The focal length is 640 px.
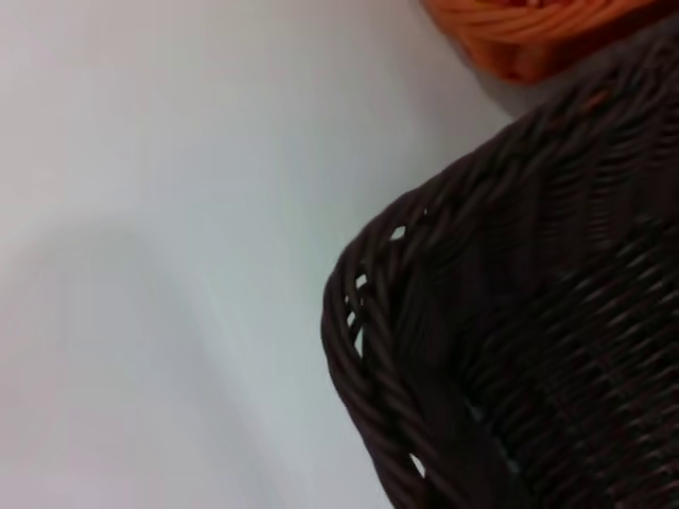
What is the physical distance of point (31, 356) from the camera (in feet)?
0.866

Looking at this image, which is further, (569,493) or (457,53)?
(457,53)

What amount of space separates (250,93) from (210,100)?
0.059ft

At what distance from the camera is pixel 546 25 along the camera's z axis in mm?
184

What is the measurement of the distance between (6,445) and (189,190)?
0.125 metres

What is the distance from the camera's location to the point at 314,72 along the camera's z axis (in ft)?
0.923

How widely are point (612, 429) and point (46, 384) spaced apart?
0.711ft

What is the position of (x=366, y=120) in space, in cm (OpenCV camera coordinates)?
(0.8, -5.8, 27.4)

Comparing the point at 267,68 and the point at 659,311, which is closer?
the point at 659,311

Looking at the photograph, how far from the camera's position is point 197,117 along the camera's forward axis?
282mm

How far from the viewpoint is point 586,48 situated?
0.245 m

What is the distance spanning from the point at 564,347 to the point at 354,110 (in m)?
0.129

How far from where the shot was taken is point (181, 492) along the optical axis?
0.246 metres

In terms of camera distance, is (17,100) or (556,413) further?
(17,100)

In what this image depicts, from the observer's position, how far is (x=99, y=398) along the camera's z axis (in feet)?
0.845

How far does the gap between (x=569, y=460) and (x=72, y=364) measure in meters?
0.193

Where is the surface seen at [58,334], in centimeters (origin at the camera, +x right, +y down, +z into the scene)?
(-11.8, 3.2, 26.5)

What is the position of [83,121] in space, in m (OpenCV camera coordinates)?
(-0.117, -0.060, 0.287)

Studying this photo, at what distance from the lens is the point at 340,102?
0.909 feet

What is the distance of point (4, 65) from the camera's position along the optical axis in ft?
0.975

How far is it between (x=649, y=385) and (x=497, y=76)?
0.134 meters
